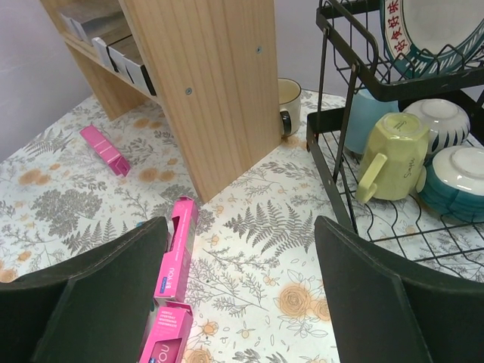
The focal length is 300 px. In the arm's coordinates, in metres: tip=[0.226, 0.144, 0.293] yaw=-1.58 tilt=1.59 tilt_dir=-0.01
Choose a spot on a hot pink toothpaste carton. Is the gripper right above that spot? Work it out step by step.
Hot pink toothpaste carton: at (177, 257)
Where the gripper would land: (275, 352)
Gap right in the picture ≈ -0.128 m
Gap up in the picture ≈ 0.115 m
Picture right, in the arm's axes = (cos(yaw), sin(yaw)) = (cos(-1.58), sin(-1.58)) = (-0.009, -1.000)
Picture up, in the arm's axes = (-sin(yaw), cos(yaw)) = (1.000, -0.009)
Move = gap right · picture right + gap up · picture up = -0.128 · (-0.009, -1.000) + 0.115 · (1.000, -0.009) = (0.116, 0.127) m
New position = tip + move = (0.226, 0.144) + (0.116, 0.127) = (0.342, 0.271) m
Length of the move = √(0.116² + 0.127²) = 0.172 m
Lined up (within 0.02 m)? 0.172 ≥ 0.02, so no
